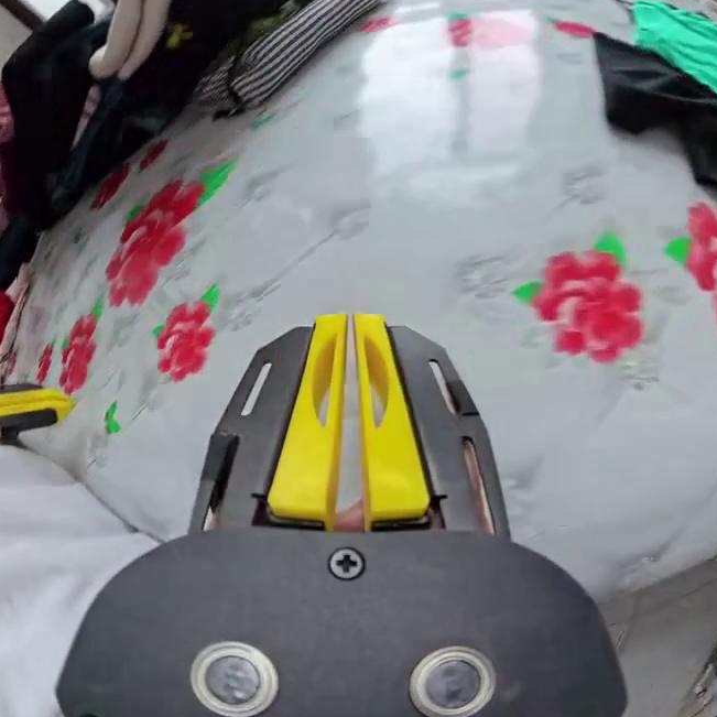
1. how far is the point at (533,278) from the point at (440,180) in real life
Roughly 10.6 centimetres.
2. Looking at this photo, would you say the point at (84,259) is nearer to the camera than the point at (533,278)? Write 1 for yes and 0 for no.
0
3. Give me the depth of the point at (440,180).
Roughly 21.2 centimetres.
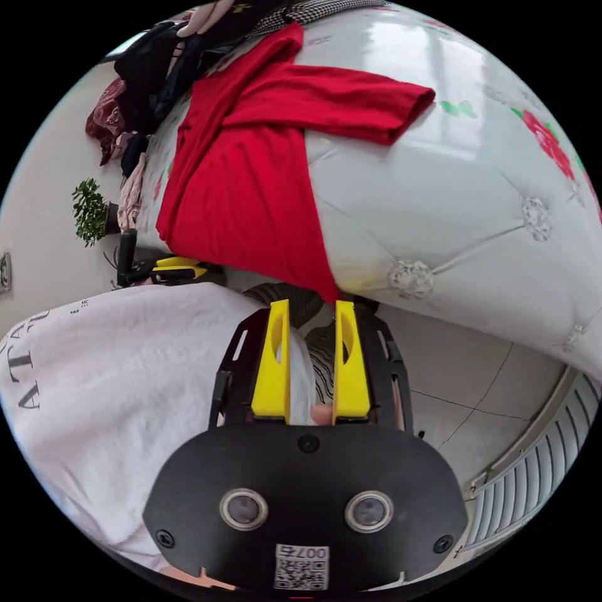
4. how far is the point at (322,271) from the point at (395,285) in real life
Roughly 6.8 centimetres.
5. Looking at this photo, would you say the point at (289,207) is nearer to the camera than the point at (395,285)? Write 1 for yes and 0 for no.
0
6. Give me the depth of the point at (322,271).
Roughly 16.4 centimetres.
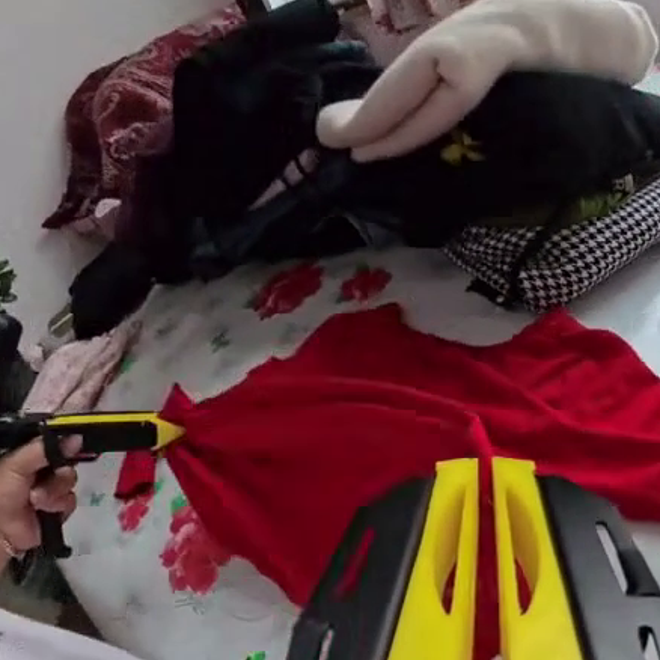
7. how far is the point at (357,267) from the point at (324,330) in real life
Roughly 15.6 centimetres.
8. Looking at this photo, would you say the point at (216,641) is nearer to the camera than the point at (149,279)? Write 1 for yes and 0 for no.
1
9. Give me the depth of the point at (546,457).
Roughly 27.6 centimetres.
